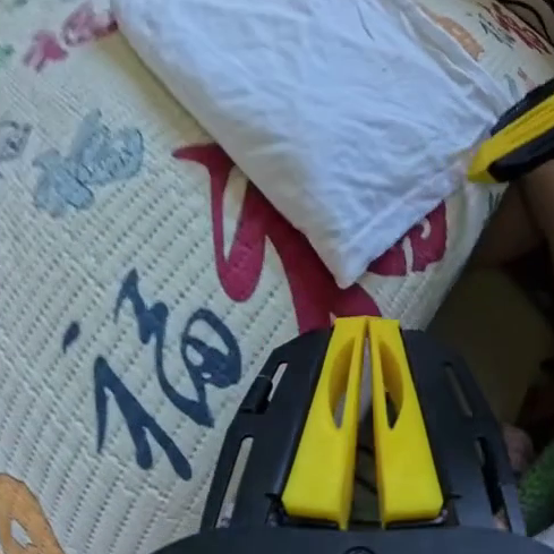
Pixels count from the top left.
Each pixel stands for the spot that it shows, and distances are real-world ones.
Euclidean distance the point at [165, 108] to the point at [282, 94] = 7 cm
camera range to the point at [90, 253] = 15 cm
distance from the point at [385, 228] to the point at [90, 253] = 15 cm
the point at [165, 108] depth (from camera) = 18 cm
the point at [282, 94] distance from viewpoint = 17 cm
